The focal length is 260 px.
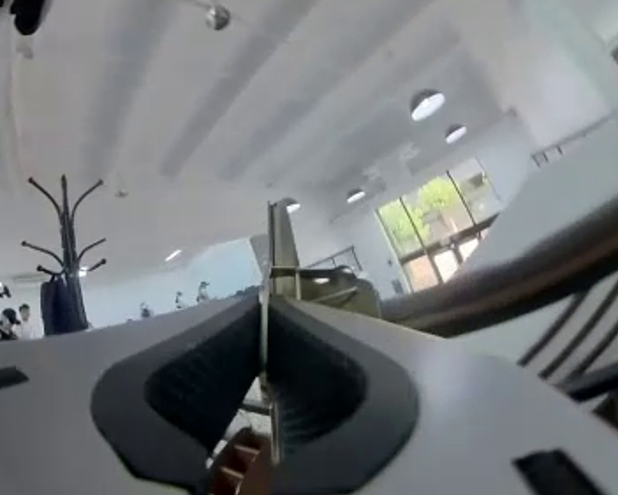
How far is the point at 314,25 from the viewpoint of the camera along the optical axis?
2612 mm

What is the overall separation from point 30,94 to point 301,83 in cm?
371.2

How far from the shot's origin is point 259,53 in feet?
9.060

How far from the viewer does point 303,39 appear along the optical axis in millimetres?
2791

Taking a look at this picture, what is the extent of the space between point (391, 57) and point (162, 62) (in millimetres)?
3488

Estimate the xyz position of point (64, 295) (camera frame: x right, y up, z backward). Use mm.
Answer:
(-781, -212, -682)

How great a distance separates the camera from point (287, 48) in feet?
9.287

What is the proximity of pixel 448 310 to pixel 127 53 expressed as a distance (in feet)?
10.834

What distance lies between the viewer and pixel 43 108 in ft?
6.039

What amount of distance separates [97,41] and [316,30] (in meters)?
2.665

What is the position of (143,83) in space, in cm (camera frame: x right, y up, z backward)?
(-197.8, 188.6, -236.8)

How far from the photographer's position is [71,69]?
5.427 ft

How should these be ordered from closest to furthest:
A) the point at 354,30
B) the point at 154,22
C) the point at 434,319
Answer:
the point at 434,319, the point at 154,22, the point at 354,30

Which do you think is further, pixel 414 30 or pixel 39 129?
pixel 414 30

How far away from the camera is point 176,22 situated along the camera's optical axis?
182.6cm

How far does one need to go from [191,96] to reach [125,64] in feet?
3.430

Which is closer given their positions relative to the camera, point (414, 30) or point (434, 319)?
point (434, 319)

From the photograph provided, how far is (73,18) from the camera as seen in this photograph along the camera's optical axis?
1.188 metres

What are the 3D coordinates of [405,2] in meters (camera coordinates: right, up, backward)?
(1.497, 3.160, -2.586)

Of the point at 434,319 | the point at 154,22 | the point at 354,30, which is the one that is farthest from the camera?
the point at 354,30

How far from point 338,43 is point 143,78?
271.8 cm

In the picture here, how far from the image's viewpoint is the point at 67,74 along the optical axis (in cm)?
168.6

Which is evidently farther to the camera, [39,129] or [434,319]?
[39,129]
